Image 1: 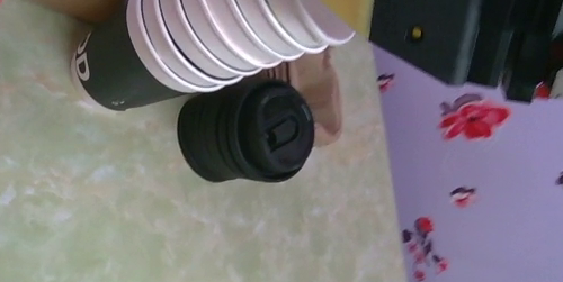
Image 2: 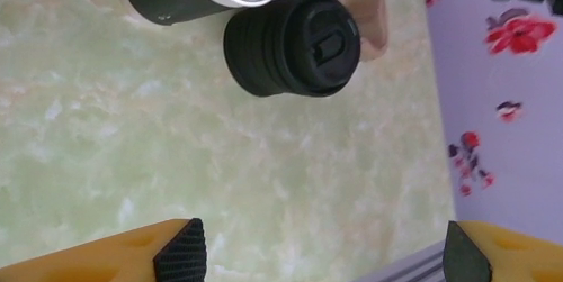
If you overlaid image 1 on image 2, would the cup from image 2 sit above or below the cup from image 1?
above
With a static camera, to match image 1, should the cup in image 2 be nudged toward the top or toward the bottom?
toward the bottom
